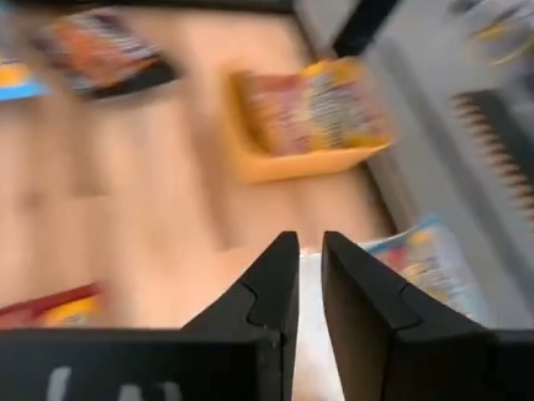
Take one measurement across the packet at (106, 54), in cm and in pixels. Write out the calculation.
Real size: about 9.9 cm
Opposite edges: (71, 86), (132, 32)
Apparent size = sqrt((132 - 71)^2 + (86 - 32)^2) = 81 px
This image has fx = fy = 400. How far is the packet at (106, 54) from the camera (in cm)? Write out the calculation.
Distance from the camera = focal length * real size / apparent size = 400 * 9.9 / 81 = 48.9 cm
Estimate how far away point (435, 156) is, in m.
1.954
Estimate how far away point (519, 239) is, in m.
1.854
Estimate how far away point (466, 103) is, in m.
2.285
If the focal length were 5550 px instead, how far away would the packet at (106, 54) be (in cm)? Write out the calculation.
Distance from the camera = focal length * real size / apparent size = 5550 * 9.9 / 81 = 678.3 cm
